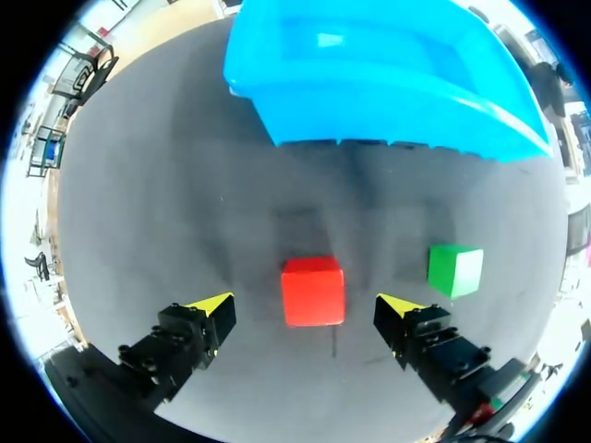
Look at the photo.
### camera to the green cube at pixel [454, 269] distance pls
Around 8.7 cm.

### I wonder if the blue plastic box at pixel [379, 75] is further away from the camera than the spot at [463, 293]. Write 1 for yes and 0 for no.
0

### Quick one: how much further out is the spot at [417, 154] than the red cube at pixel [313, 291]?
About 2.1 cm.

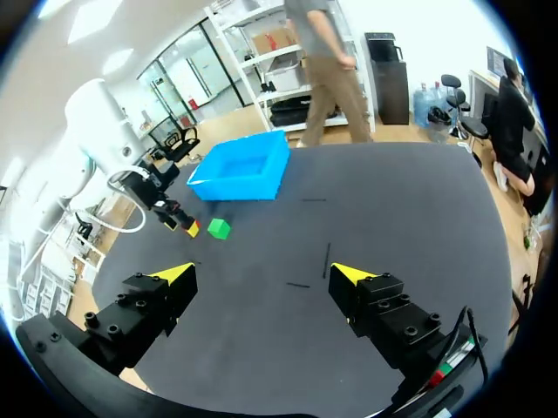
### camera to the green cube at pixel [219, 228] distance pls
Around 35.3 cm.

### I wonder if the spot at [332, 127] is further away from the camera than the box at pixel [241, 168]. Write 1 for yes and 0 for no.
1

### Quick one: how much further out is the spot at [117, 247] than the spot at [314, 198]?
About 18.7 cm.

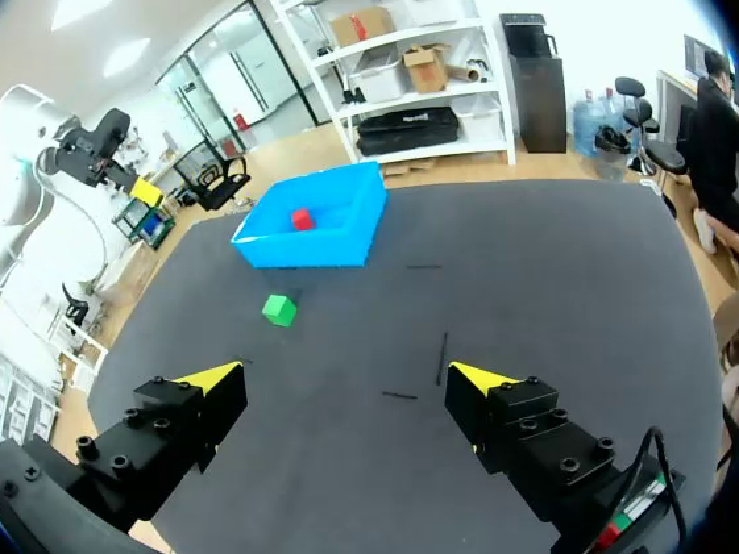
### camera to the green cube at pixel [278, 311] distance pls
Around 34.7 cm.

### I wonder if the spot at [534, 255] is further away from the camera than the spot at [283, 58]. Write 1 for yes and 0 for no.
0

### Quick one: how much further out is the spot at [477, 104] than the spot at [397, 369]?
About 118.8 cm.

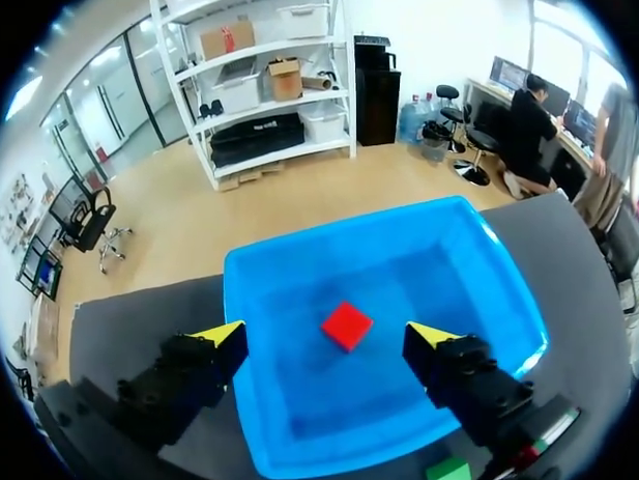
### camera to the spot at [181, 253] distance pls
Around 118.6 cm.

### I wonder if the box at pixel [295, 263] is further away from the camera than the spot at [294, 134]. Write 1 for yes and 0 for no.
0

